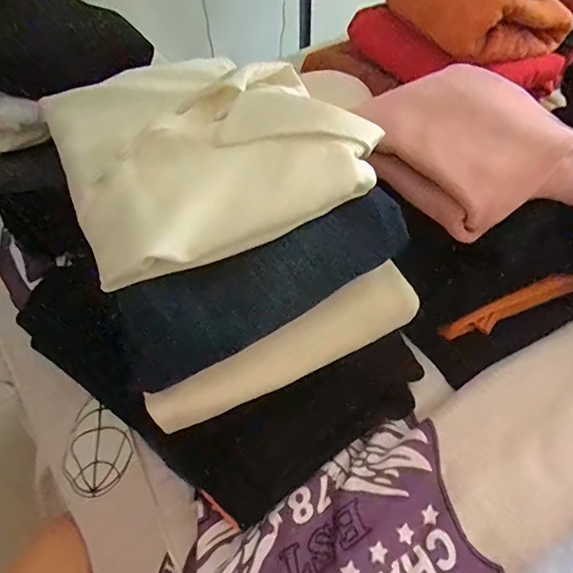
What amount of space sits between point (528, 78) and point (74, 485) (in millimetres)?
743

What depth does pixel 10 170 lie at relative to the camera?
0.543 meters

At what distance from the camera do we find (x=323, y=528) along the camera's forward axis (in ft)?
1.373

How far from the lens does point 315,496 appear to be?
0.425 m

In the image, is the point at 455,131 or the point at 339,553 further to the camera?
the point at 455,131

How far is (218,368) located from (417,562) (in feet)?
0.746

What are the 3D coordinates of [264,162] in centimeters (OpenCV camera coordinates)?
(-1.6, -9.1, 36.7)

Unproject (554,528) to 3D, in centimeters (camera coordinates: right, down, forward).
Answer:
(22.8, 20.6, 42.6)

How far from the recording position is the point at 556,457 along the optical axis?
18.34 inches

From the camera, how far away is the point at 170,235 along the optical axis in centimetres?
33.6

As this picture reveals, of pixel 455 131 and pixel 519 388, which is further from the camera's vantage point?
pixel 519 388

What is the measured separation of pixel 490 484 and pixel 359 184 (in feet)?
0.968

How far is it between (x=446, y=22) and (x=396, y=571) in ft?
2.069

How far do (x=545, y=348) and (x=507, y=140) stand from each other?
0.737 ft

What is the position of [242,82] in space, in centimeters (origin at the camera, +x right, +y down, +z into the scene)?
(-3.7, -17.1, 41.8)

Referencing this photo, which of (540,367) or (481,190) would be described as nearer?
(481,190)

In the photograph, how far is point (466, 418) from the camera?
1.579ft

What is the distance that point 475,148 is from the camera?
0.440m

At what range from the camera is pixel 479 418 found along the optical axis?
0.482 m

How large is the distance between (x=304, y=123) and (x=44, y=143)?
31.4 centimetres

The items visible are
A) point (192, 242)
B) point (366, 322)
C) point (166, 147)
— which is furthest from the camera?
point (366, 322)

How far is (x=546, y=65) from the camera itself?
0.680 m

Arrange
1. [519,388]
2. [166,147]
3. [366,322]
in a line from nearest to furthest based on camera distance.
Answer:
1. [166,147]
2. [366,322]
3. [519,388]
